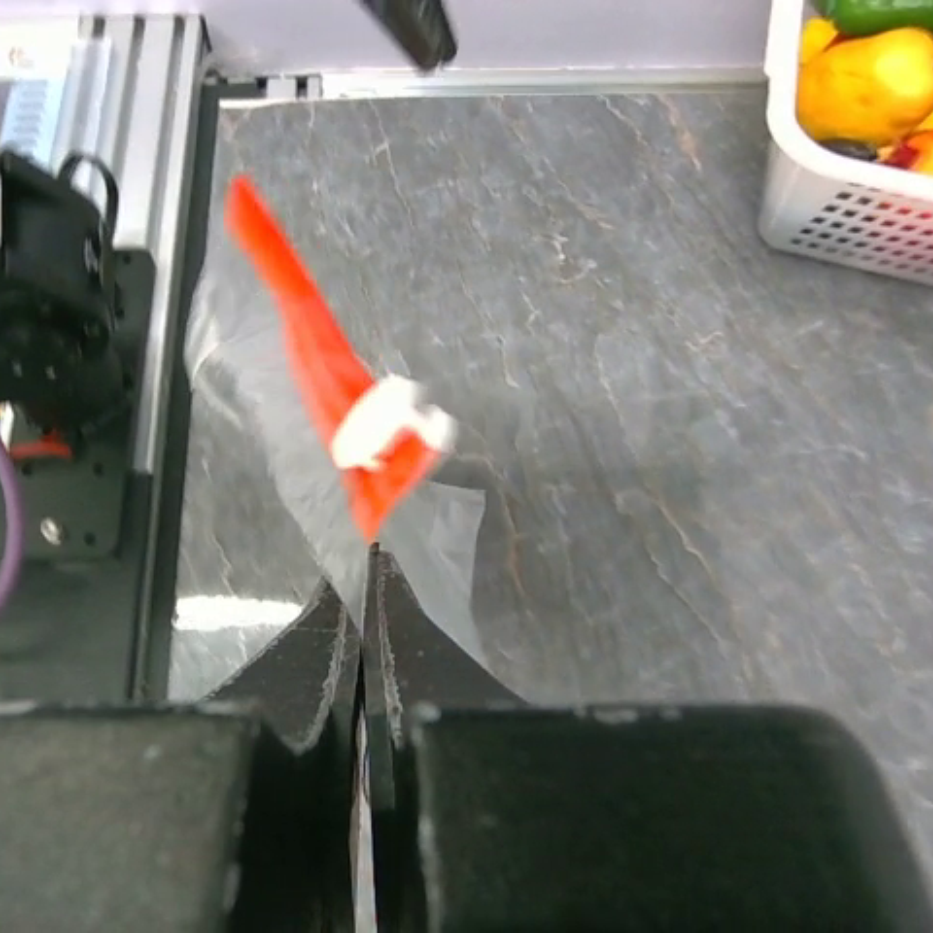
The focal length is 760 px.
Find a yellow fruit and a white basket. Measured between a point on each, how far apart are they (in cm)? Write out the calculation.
Yellow fruit: at (869, 88), depth ≈ 41.9 cm
White basket: at (834, 208), depth ≈ 41.3 cm
Difference across the image ≈ 7.3 cm
Depth difference = 41.9 − 41.3 = 0.6 cm
Total distance = √(difference across the image² + depth difference²) = √(7.3² + 0.6²) = 7.3 cm
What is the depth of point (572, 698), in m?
0.382
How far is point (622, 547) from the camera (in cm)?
41.1
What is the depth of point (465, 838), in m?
0.031
